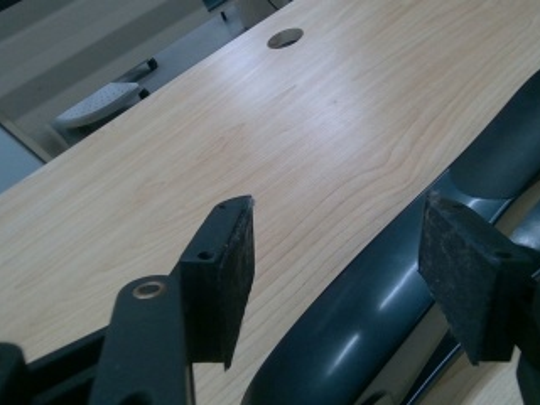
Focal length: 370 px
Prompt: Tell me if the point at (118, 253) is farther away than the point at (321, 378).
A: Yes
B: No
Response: A

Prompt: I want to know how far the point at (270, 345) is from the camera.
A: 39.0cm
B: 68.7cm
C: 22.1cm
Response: C

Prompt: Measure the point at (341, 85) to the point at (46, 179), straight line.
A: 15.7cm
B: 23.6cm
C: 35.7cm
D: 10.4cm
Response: C

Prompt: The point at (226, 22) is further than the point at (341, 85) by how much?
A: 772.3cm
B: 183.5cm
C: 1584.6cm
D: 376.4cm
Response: B

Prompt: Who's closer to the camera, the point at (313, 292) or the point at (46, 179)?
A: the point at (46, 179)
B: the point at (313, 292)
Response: B

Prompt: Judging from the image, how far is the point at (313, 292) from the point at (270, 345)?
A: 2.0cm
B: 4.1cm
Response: B

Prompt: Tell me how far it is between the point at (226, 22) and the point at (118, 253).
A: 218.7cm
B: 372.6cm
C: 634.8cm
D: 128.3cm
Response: A

